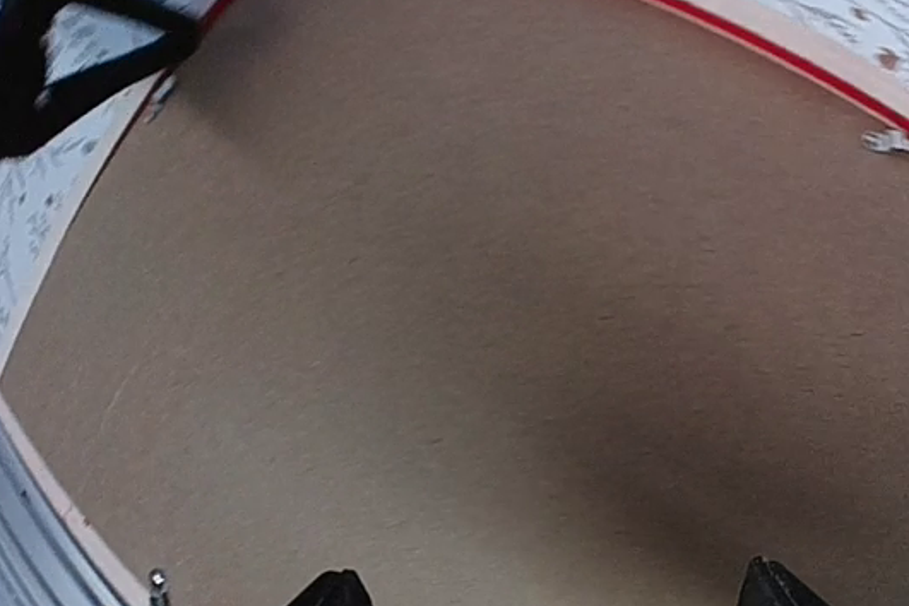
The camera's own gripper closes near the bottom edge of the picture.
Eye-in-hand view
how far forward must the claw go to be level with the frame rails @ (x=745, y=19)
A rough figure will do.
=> ~15 cm
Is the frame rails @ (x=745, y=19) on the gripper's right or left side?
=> right
